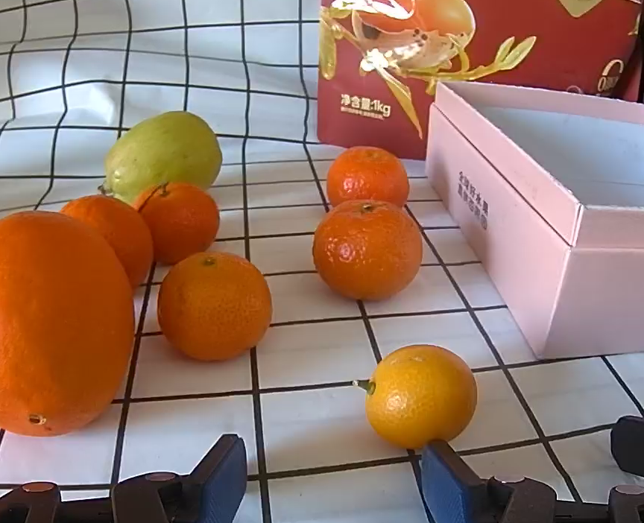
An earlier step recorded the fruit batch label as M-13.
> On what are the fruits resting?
A white cloth with dark grid lines
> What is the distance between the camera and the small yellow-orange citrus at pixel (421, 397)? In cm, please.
16
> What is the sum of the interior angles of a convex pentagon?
The interior angles of a convex pentagon sum to 540 degrees.
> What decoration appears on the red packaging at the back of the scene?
The red packaging bears a printed design with golden leaves and a rounded orange shape.
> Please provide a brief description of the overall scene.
Several orange citrus fruits and one green fruit are arranged on a surface covered with a patterned cloth. A pink open container and a red printed package stand behind them and to the right. Dark gripper fingers are visible along the lower edge of the view.
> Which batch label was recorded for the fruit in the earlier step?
M-13
